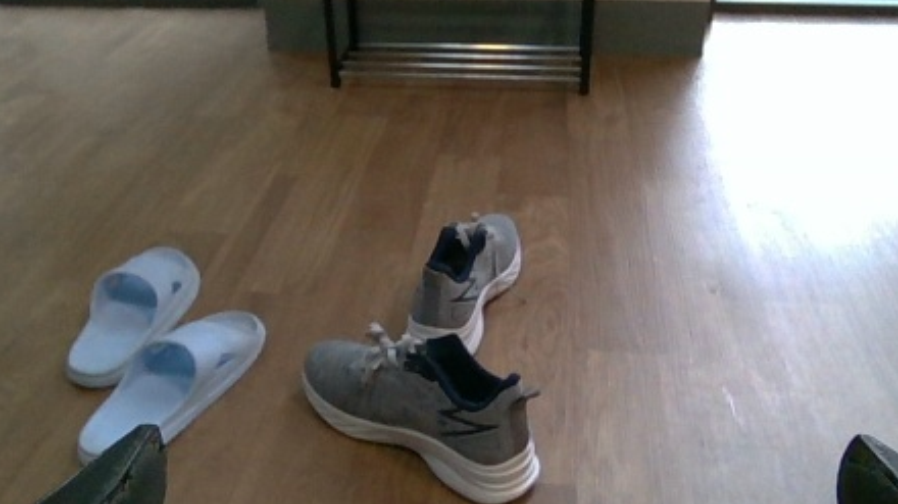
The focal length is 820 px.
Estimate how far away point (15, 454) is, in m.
0.79
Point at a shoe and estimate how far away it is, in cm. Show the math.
Position in the image: (411, 394)
Edge pixels: (406, 448), (461, 343)
Size in the image = √((461 - 406)² + (448 - 343)²) = 119 px
Actual size ≈ 11.3 cm
Distance = focal length · actual size / size in the image = 820 · 11.3 / 119 = 77.9 cm
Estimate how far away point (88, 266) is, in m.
1.08
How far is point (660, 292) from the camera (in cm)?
101.5
